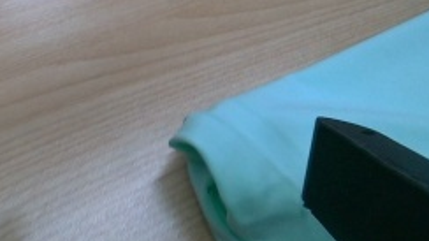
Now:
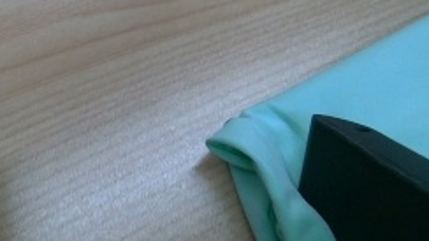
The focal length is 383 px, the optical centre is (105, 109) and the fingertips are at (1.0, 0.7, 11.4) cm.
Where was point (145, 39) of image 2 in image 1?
[110, 84]
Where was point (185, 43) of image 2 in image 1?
[143, 88]
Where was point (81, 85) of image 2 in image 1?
[56, 123]
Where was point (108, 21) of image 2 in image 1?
[79, 69]
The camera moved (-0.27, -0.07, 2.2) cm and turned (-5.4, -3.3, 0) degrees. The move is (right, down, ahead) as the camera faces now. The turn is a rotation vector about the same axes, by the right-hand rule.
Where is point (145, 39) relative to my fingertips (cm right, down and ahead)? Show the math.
Same point in image 1: (110, 84)
Lens distortion: small
With the camera's turn undone = (110, 84) rotated by (5.4, 3.3, 0) degrees = (132, 47)
Shift in x = 132 - 145 = -13 px
Pixels from centre = 132 - 105 = 27 px
Depth = (focal length * move right - pixels from centre * move ahead) / shift = (383 * (-0.27) - 27 * 2.2) / (-13) = (-103.41 - 59.4) / (-13) = -162.81 / (-13) = 12.5 cm
Right of the camera = (x - centre x) * depth / focal length = (145 - 105) * 12.5 / 383 = 1.3 cm
Down from the camera = (y - centre y) * depth / focal length = (39 - 109) * 12.5 / 383 = -2.3 cm
From the fingertips = (right, down, depth) - fingertips = (1.3, -2.3, 12.5) - (1.0, 0.7, 11.4) = (0.3, -3.0, 1.1) cm
Between the fingers? no
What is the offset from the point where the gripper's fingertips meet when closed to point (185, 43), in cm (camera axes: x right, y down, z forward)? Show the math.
Same point in image 1: (143, 88)
Lens distortion: small
With the camera's turn undone = (143, 88) rotated by (5.4, 3.3, 0) degrees = (166, 51)
Shift in x = 166 - 185 = -19 px
Pixels from centre = 166 - 105 = 61 px
Depth = (focal length * move right - pixels from centre * move ahead) / shift = (383 * (-0.27) - 61 * 2.2) / (-19) = (-103.41 - 134.2) / (-19) = -237.61 / (-19) = 12.5 cm
Right of the camera = (x - centre x) * depth / focal length = (185 - 105) * 12.5 / 383 = 2.6 cm
Down from the camera = (y - centre y) * depth / focal length = (43 - 109) * 12.5 / 383 = -2.2 cm
From the fingertips = (right, down, depth) - fingertips = (2.6, -2.2, 12.5) - (1.0, 0.7, 11.4) = (1.6, -2.9, 1.1) cm
Between the fingers? no
